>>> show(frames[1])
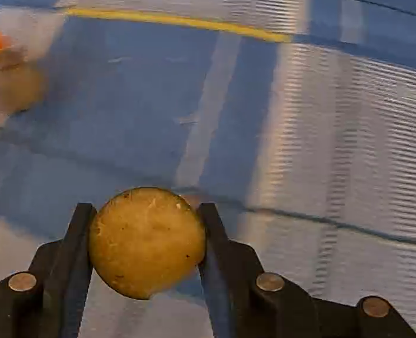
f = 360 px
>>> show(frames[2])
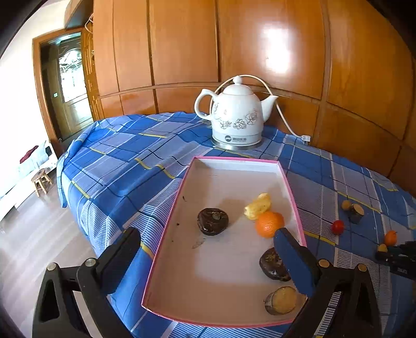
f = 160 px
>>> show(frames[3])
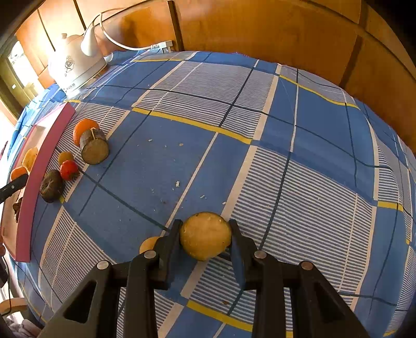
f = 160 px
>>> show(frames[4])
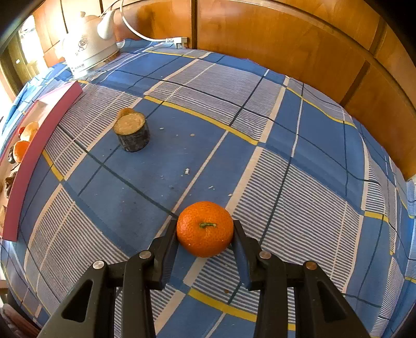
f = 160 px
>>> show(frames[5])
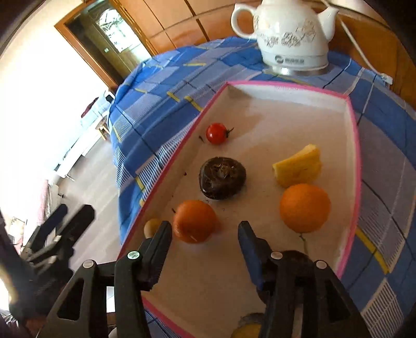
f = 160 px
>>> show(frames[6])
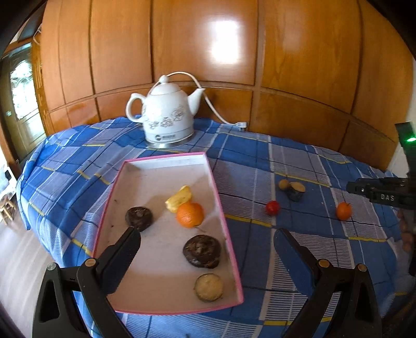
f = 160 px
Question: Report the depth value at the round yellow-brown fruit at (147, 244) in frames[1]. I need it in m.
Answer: Around 0.099 m

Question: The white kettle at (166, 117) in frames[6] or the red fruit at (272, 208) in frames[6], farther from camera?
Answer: The white kettle

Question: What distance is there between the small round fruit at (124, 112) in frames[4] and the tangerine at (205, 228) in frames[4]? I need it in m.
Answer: Around 0.149 m

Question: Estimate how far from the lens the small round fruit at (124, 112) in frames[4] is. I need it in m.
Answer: Around 0.150 m

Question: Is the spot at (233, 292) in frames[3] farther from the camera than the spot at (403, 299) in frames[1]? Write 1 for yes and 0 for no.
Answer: 0

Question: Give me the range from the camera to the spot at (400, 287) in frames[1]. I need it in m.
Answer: Around 0.152 m

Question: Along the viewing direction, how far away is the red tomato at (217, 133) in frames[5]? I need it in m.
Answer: Around 0.179 m

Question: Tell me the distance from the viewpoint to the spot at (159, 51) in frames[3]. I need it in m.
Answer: Around 0.288 m

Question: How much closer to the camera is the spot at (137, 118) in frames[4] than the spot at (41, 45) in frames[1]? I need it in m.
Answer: 0.086 m

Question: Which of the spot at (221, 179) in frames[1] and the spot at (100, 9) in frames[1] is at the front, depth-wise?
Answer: The spot at (221, 179) in frames[1]

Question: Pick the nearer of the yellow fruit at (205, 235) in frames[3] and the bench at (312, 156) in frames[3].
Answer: The yellow fruit

